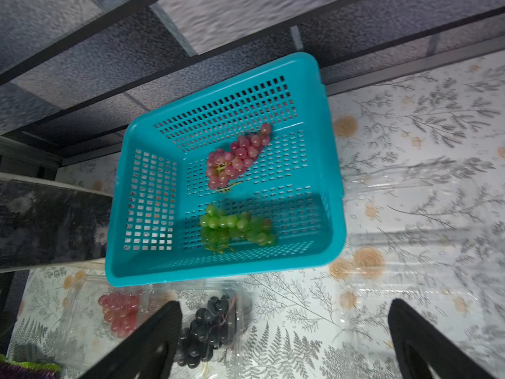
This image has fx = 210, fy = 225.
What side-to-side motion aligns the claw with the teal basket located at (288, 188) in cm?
0.9 centimetres right
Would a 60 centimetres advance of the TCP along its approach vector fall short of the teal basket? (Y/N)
N
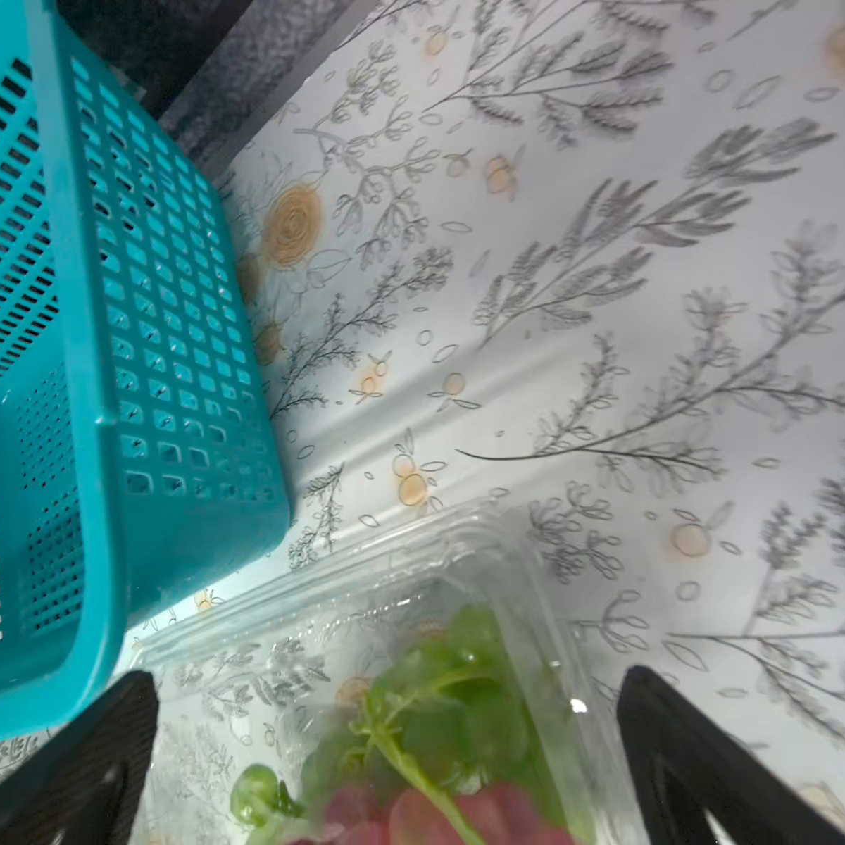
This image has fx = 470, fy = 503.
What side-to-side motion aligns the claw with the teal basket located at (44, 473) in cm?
25.5 centimetres left
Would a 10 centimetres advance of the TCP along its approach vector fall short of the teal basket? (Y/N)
Y
